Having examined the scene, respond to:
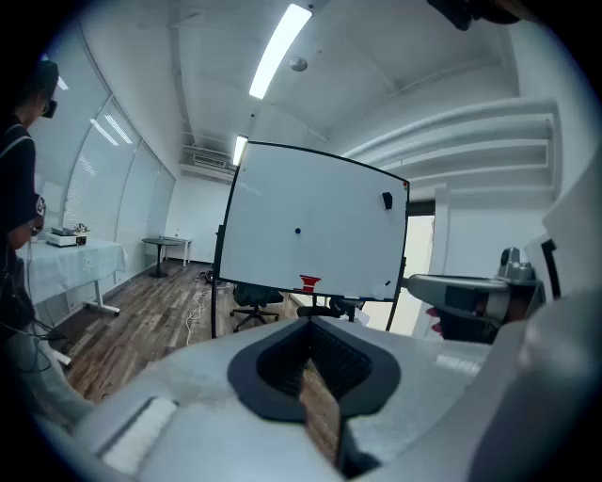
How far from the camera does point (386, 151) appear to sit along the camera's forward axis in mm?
929

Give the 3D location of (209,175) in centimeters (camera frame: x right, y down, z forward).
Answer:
(-288.5, -202.3, 357.6)

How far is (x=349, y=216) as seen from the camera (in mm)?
852

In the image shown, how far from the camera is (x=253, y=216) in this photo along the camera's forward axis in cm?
78.9

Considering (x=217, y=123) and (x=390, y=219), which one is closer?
(x=390, y=219)

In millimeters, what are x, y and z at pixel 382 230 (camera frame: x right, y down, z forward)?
(520, -82, 878)

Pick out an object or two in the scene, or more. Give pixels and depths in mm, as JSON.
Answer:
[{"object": "magnet", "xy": [388, 200], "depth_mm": 853}]

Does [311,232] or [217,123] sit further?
[217,123]

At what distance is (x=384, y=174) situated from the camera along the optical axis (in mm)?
879

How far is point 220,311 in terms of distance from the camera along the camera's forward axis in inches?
73.25

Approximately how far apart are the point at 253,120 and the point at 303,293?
2883mm

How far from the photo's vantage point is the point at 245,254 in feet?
2.578

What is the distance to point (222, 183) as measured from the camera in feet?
13.384

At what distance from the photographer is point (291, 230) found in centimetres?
81.4

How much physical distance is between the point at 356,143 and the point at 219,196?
13.969ft

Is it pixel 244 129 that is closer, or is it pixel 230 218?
pixel 230 218

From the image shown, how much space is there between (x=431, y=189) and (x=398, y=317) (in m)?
1.184

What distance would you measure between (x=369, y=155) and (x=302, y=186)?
73.8cm
